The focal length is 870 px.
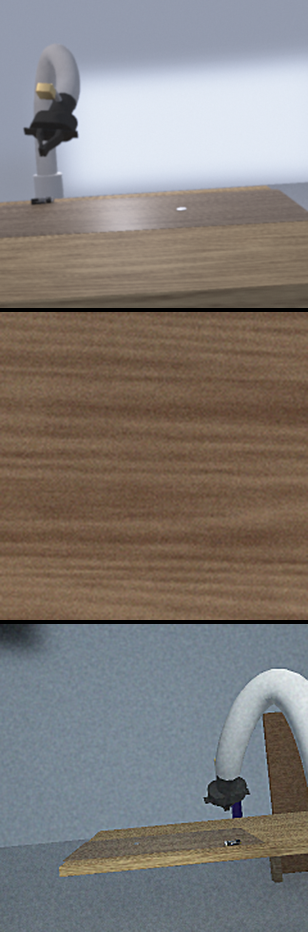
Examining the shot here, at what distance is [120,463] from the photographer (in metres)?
0.28

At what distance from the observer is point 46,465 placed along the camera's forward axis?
11.01 inches

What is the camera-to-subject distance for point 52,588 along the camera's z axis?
25.8cm

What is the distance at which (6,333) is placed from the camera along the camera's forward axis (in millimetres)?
306
